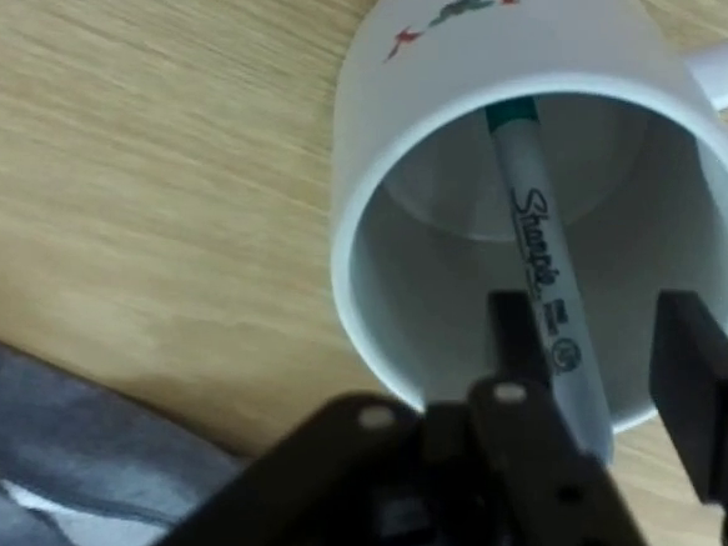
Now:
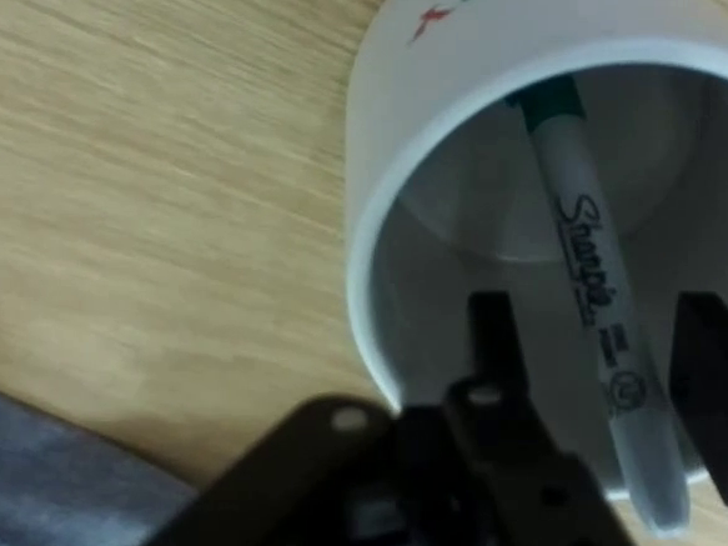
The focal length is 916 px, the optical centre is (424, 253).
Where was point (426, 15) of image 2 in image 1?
[399, 36]
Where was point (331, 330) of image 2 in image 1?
[322, 300]
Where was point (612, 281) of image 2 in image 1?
[556, 264]
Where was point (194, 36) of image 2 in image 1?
[200, 42]
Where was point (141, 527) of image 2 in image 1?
[157, 478]
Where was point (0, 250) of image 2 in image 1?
[29, 229]
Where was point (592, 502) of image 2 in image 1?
on the gripper
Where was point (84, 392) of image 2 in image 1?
[104, 355]
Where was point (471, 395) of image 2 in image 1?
on the gripper
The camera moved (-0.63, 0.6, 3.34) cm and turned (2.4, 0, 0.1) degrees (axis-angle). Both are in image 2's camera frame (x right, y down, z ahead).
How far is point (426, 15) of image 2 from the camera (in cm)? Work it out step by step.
Same point in image 1: (399, 36)
Lens distortion: small
Without the rotation = (399, 36) rotated by (-2.4, 0, -0.1) degrees = (399, 76)
Parallax in y = 76 - 15 = 61 px
Pixels from centre = 76 - 253 = -177 px
Depth = (focal length × move down - pixels from centre × move ahead) / parallax = (916 × 0.6 - (-177) × 3.34) / 61 = (549.6 - (-591.18)) / 61 = 1140.78 / 61 = 18.7 cm
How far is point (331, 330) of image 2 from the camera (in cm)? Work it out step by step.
Same point in image 1: (322, 300)
Lens distortion: small
Without the rotation = (322, 300) rotated by (-2.4, 0, -0.1) degrees = (322, 339)
Parallax in x = 322 - 331 = -9 px, too small to triangulate
Depth by eye ≈ 27.5 cm
